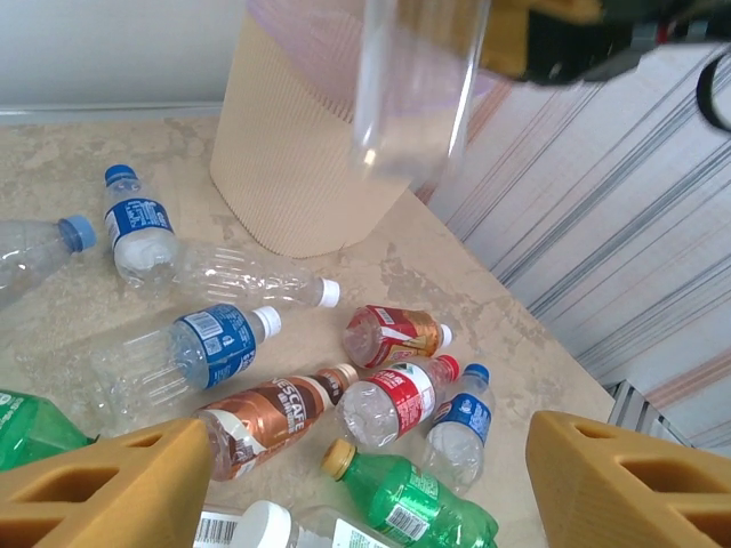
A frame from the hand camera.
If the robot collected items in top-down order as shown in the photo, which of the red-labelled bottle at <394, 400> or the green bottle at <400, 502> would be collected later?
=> the green bottle
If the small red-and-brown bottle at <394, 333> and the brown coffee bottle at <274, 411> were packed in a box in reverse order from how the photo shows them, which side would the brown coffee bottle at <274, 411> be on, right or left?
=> right
